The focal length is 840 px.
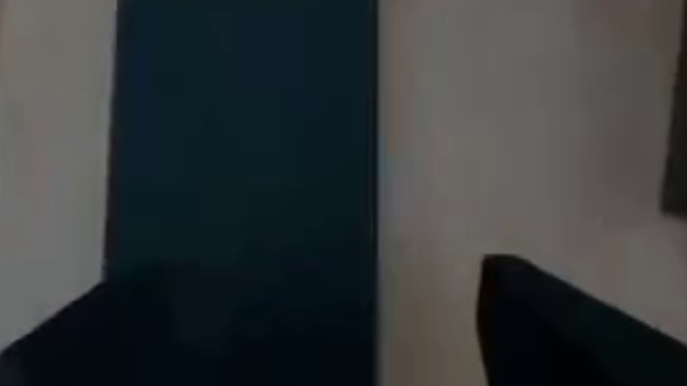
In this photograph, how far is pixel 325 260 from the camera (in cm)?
15.8

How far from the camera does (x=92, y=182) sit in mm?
174

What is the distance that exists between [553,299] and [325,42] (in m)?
0.083

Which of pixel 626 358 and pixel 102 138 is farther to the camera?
pixel 102 138

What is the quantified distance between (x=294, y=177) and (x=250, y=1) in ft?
0.118

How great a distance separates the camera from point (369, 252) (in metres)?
0.159

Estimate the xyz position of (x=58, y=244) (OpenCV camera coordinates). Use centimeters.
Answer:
(-6.0, 1.1, 17.2)

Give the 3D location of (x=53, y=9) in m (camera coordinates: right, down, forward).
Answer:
(-0.065, -0.041, 0.180)

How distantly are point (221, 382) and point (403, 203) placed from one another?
0.169 ft

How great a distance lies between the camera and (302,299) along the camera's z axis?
15.6cm

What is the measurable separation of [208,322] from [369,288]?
3.0cm

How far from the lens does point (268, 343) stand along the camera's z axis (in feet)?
0.504

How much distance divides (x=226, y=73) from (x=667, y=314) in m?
0.096

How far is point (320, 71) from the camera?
162 mm

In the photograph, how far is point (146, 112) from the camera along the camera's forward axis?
16.0 cm

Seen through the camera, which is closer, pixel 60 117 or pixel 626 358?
pixel 626 358

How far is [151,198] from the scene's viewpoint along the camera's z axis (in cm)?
15.7

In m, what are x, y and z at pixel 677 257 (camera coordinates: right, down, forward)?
(0.064, 0.012, 0.171)

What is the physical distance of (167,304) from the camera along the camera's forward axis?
151 mm

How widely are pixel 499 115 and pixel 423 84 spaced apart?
0.016 m

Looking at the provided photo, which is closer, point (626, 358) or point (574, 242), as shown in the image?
point (626, 358)
